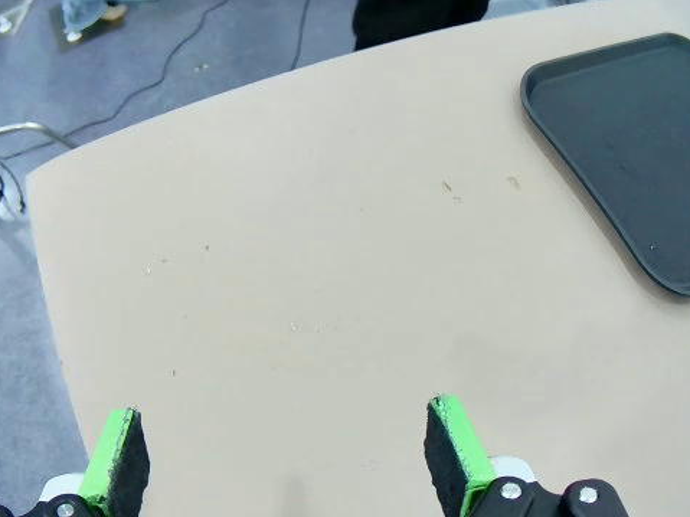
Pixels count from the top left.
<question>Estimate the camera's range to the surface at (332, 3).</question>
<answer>1.842 metres</answer>
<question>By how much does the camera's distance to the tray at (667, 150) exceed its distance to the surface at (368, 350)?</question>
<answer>0.092 metres</answer>
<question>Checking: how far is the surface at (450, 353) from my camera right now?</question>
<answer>0.341 metres</answer>
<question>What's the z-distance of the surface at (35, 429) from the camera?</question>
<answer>1.097 metres</answer>
